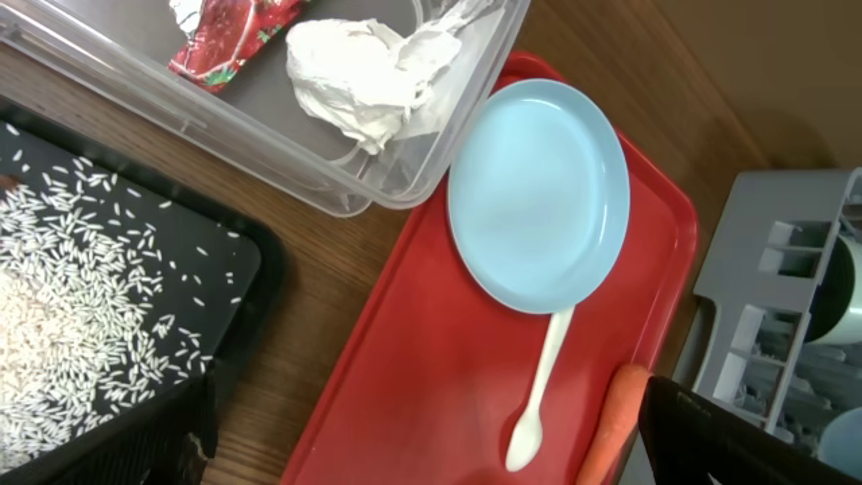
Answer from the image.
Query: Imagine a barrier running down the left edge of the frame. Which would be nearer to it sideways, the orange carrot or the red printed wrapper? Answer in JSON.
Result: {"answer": "the red printed wrapper"}
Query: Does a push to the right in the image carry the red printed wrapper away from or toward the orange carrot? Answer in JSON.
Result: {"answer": "toward"}
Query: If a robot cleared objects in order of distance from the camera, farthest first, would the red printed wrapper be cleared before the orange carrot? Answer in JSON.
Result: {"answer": "no"}
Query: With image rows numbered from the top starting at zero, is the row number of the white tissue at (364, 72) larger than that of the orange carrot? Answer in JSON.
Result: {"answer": "no"}
